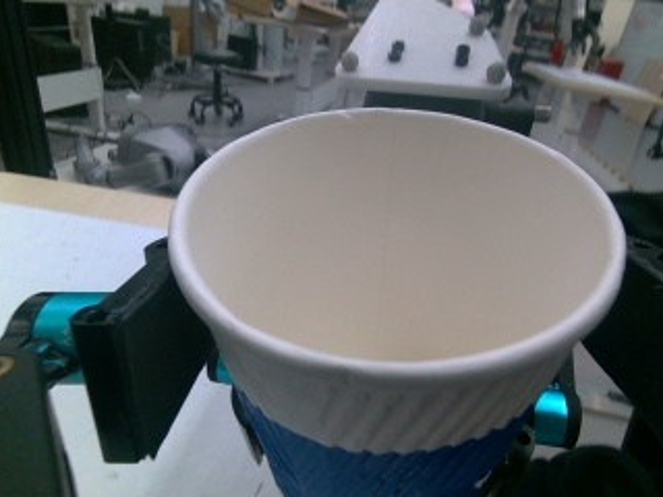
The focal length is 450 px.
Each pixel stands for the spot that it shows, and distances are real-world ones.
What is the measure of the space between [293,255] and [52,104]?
2464 millimetres

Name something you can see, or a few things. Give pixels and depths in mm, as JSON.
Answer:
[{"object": "cup", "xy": [392, 226], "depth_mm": 110}]

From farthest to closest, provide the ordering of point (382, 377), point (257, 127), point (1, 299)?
point (257, 127), point (1, 299), point (382, 377)

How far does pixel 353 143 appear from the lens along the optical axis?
101 millimetres

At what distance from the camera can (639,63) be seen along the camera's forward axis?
135.84 inches

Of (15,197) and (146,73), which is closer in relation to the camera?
(15,197)

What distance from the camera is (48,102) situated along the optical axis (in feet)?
6.867

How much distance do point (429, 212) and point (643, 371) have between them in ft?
0.172

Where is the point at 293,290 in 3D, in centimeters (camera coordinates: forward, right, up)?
(10.4, -0.9, -1.0)

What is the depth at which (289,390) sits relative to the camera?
0.061m

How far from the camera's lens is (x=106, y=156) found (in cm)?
212.1

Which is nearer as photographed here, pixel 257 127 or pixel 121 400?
pixel 121 400

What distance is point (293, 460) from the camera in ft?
0.243

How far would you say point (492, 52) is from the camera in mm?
133

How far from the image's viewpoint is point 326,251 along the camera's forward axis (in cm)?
10.9

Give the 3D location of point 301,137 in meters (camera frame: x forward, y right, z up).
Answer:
(0.096, -0.006, 0.024)

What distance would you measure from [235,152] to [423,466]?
0.210 ft
